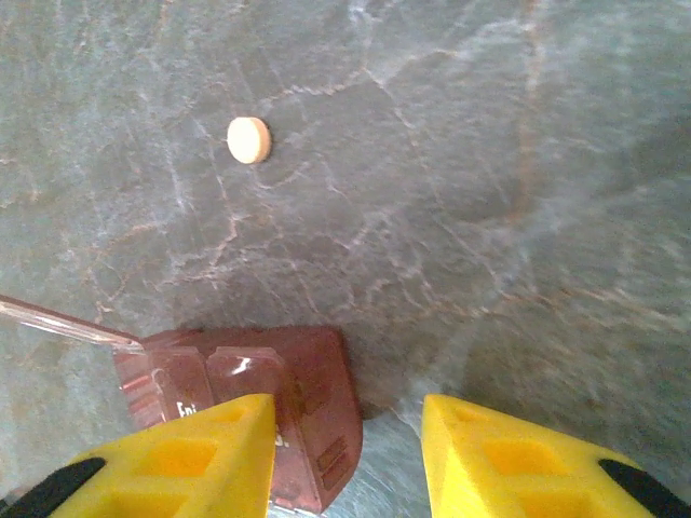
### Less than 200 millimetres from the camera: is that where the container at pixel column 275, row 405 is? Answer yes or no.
Yes.

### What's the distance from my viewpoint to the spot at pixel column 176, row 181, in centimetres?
13.3 centimetres.

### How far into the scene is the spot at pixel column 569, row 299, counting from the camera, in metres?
0.075 metres.

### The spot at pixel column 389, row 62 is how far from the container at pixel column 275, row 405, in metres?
0.076 metres.

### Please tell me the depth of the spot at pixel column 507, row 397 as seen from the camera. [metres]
0.085 metres.

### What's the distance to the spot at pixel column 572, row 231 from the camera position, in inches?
2.8 inches.

